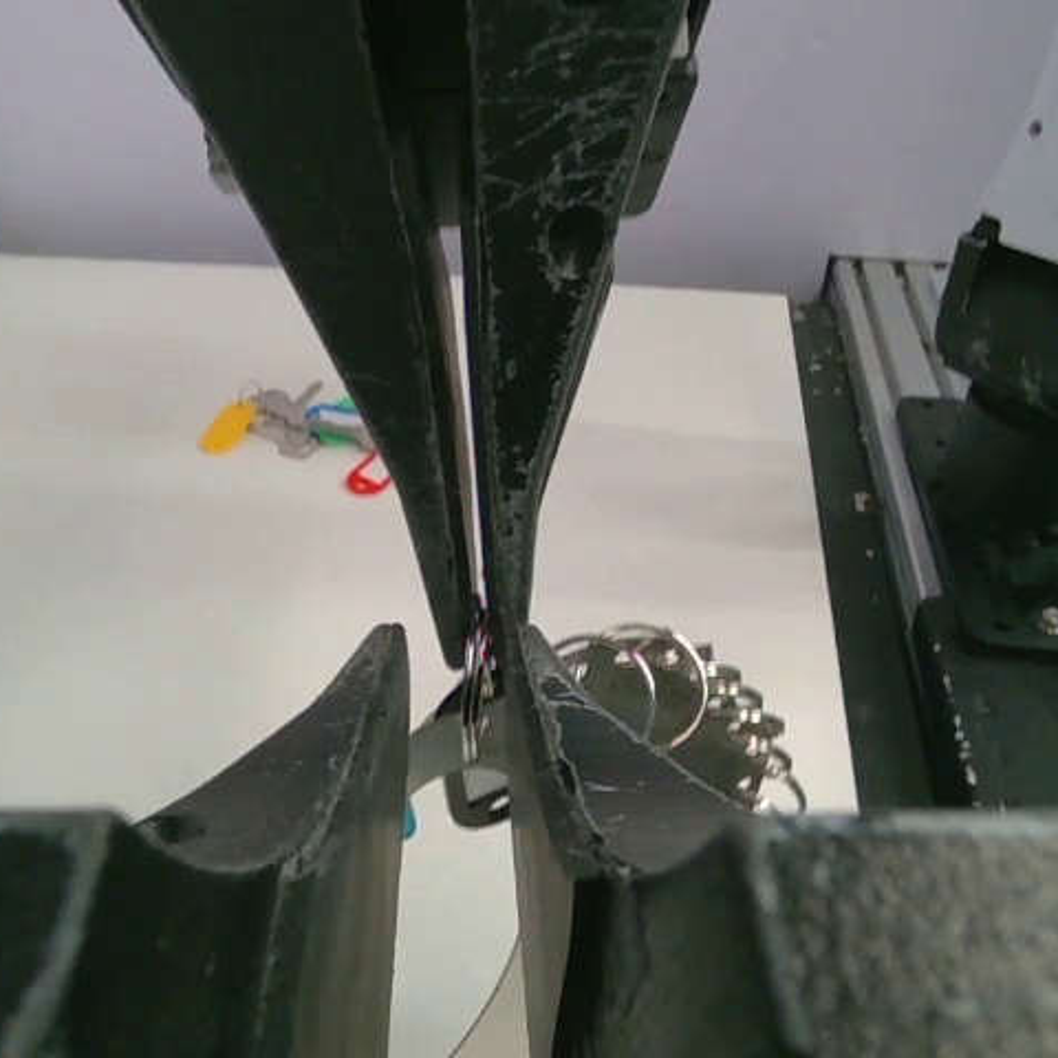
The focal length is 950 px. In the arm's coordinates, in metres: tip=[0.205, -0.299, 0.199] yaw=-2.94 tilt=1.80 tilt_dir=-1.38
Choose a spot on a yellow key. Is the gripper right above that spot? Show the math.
Yellow key: pixel (236, 417)
Going straight down, the gripper lands at: (454, 647)
Offset right in the image ≈ -0.139 m
Offset up in the image ≈ 0.384 m
Image right, in the arm's axes = (cos(yaw), sin(yaw)) = (cos(-2.94), sin(-2.94)) = (-0.980, -0.200)
Image up, in the arm's axes = (-sin(yaw), cos(yaw)) = (0.200, -0.980)
Move = offset right × image right + offset up × image up = -0.139 × (-0.980, -0.200) + 0.384 × (0.200, -0.980) = (0.213, -0.349) m
New position = tip + move = (0.205, -0.299) + (0.213, -0.349) = (0.418, -0.648) m
Distance to move = √(0.213² + (-0.349)²) = 0.409 m
Lined up (within 0.02 m)? 0.409 ≥ 0.02, so no
